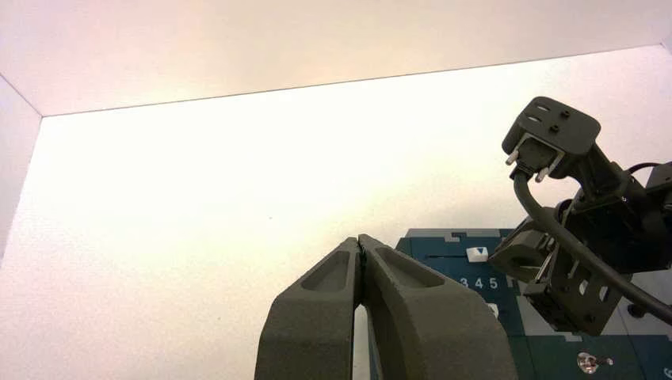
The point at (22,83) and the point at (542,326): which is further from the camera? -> point at (22,83)
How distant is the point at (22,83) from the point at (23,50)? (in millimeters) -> 61
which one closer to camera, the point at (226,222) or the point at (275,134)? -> point at (226,222)
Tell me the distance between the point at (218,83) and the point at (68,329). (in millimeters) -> 386
